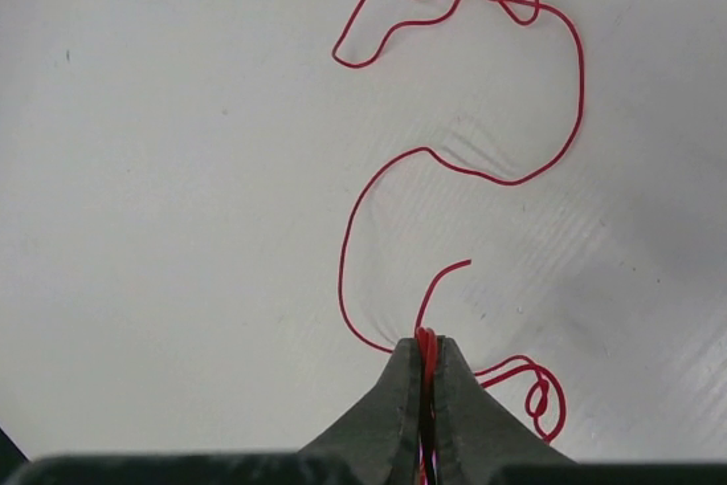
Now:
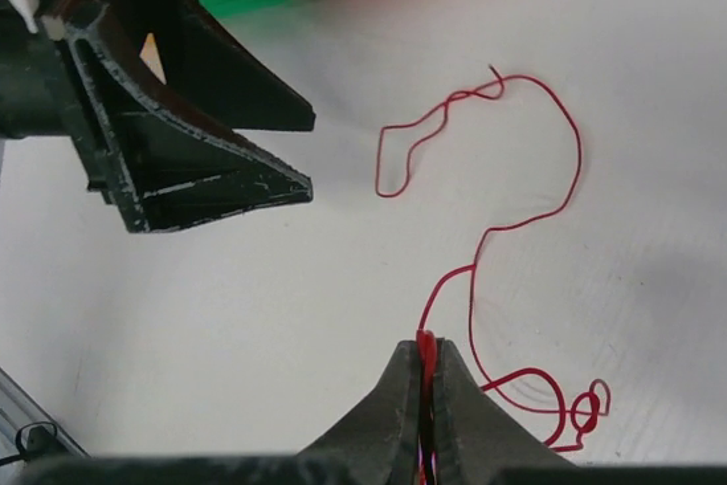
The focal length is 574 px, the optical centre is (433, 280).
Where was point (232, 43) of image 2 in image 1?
out of view
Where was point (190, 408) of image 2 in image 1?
[65, 312]
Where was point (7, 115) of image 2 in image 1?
moved
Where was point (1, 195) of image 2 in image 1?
out of view
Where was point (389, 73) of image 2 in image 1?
out of view
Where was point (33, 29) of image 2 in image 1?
out of view
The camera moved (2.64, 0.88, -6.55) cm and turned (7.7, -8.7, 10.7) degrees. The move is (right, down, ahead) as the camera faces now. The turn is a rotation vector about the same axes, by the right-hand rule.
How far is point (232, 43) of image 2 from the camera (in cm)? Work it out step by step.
Same point in image 1: out of view, so can't triangulate
Depth by eye ≈ 29.1 cm
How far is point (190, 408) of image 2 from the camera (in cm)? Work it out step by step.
Same point in image 1: (65, 312)
Lens distortion: small
Without the rotation = (65, 312) rotated by (-7.7, 8.7, -10.7) degrees = (189, 441)
Disparity in y = 441 - 408 = 33 px
Pixels from centre = 441 - 280 = 161 px
Depth = (focal length * move down - pixels from centre * move ahead) / disparity = (574 * 0.88 - 161 * (-6.55)) / 33 = (505.12 - (-1054.55)) / 33 = 1559.67 / 33 = 47.3 cm
